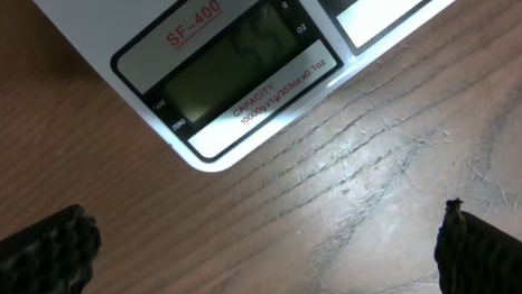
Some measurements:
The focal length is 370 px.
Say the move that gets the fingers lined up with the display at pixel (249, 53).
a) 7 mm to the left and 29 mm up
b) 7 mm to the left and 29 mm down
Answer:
a)
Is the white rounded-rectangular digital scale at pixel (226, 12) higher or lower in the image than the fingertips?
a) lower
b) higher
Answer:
b)
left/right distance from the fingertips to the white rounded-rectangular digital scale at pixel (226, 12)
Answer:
15 mm to the left.
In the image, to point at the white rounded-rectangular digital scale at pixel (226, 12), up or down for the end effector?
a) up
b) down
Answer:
a)
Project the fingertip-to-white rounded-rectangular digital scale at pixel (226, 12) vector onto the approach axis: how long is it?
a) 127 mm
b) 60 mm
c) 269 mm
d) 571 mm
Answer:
b)
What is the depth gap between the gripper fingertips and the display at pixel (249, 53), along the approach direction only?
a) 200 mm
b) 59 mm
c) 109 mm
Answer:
b)
